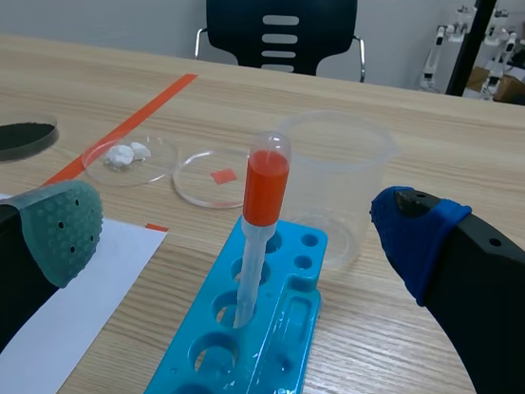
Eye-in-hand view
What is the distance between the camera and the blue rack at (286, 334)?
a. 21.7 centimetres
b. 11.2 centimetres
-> a
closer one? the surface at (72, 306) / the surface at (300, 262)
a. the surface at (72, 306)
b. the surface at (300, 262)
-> b
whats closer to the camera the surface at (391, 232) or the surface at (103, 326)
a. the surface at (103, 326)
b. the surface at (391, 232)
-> b
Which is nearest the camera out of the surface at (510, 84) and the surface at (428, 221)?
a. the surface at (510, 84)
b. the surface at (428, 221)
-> b
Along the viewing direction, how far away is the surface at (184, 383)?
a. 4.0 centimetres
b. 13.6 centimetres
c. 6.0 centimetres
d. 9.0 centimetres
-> b
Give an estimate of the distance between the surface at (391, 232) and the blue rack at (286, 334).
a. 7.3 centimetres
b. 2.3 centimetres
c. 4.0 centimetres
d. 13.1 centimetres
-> d
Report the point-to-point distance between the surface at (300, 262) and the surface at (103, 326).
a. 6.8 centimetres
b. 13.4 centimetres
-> b
